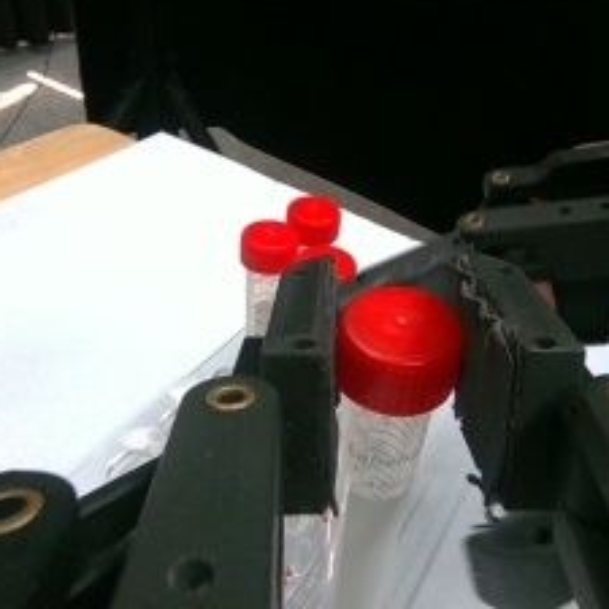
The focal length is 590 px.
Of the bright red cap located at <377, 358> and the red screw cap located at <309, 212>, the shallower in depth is the bright red cap.
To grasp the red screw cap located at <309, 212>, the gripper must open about 2 cm.
